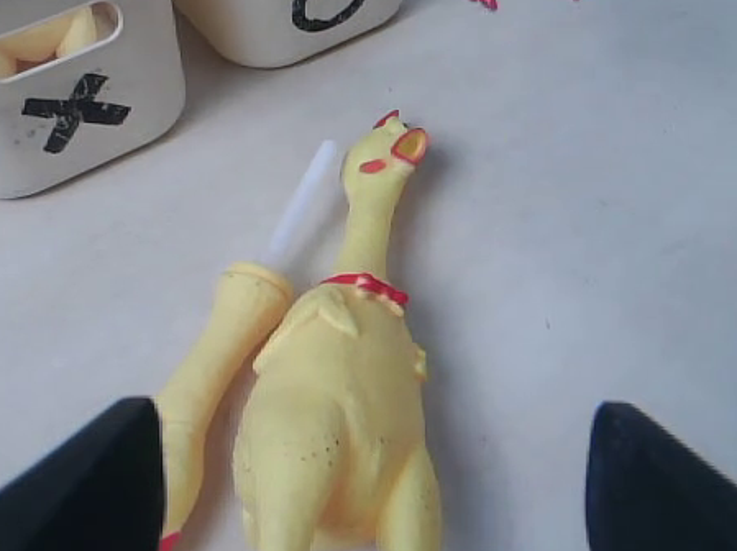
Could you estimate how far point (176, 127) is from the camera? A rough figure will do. The depth is 0.54 m.
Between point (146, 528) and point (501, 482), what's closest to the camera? Closer: point (146, 528)
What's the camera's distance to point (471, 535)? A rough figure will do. Point (471, 535) sits about 0.38 m away.
